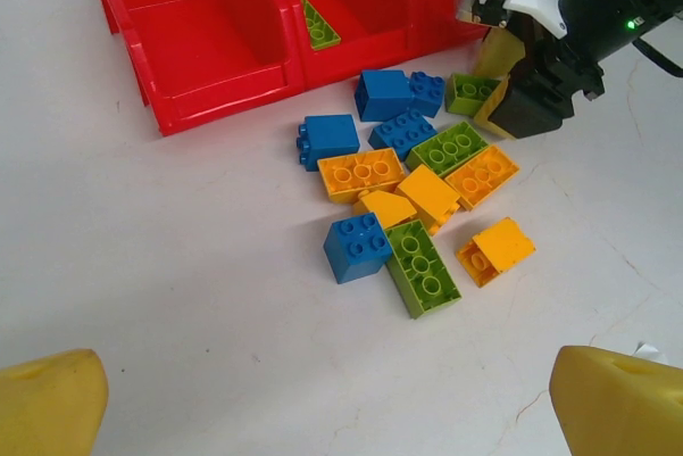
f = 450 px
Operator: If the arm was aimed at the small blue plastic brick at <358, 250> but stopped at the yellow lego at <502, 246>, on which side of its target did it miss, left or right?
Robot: Right
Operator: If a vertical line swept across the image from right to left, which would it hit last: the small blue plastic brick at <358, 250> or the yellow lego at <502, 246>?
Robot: The small blue plastic brick
